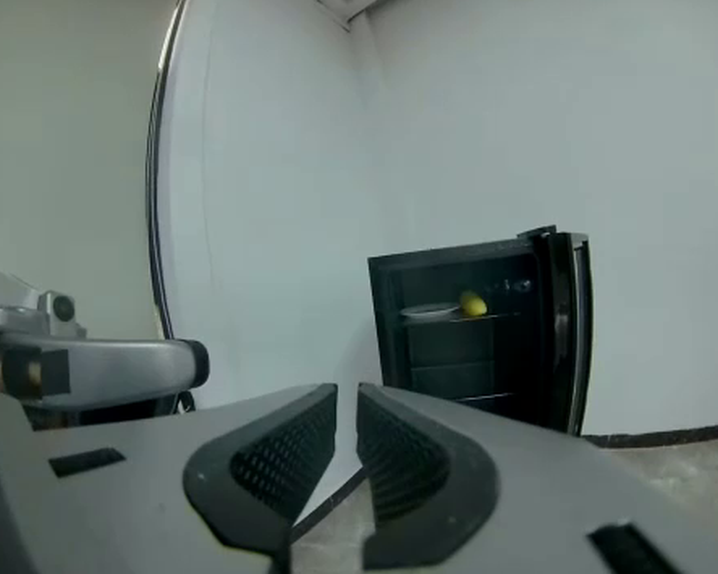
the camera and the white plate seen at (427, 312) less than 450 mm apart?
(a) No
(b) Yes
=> a
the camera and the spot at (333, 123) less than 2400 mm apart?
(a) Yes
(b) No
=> a
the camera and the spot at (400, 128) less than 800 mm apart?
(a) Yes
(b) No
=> b
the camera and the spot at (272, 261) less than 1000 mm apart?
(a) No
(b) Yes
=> b
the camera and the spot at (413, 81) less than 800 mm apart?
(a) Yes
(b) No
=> b
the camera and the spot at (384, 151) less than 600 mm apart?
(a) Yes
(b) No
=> b
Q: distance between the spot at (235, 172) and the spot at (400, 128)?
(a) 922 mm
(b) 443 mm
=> a
